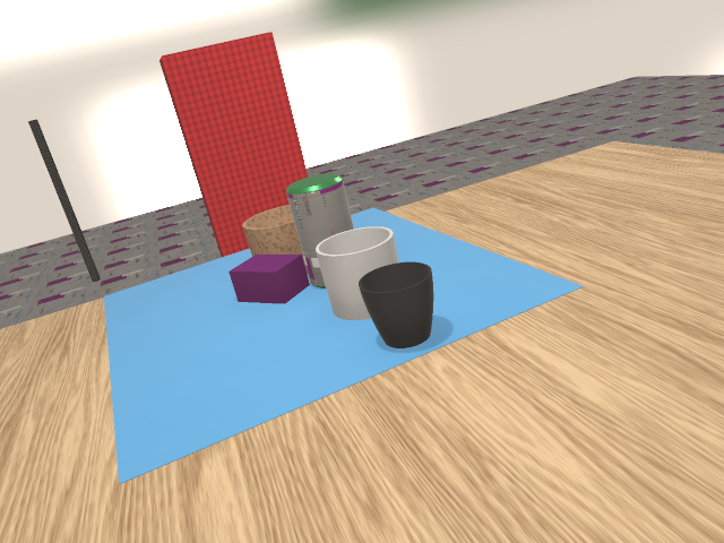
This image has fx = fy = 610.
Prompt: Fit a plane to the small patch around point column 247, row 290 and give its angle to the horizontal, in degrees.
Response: Approx. 90 deg.

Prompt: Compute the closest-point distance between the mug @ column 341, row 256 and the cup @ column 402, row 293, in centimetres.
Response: Approx. 2.5 centimetres.

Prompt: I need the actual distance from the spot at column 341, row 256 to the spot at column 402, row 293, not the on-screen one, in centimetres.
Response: Approx. 10.1 centimetres.

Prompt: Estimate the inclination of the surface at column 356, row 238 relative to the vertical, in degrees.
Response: Approx. 0 deg.

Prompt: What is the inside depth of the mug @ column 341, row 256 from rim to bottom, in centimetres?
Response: Approx. 6.4 centimetres.

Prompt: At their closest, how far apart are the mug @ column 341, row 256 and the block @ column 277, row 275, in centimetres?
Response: Approx. 6.6 centimetres.

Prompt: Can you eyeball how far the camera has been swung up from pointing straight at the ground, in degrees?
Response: Approx. 70 deg.

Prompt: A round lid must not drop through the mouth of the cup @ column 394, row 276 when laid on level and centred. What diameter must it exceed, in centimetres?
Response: Approx. 6.3 centimetres.

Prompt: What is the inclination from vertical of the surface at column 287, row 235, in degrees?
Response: Approx. 2 deg.

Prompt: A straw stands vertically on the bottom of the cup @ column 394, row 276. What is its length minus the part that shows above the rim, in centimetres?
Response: Approx. 5.3 centimetres.

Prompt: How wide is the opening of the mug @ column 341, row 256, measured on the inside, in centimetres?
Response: Approx. 7.4 centimetres.

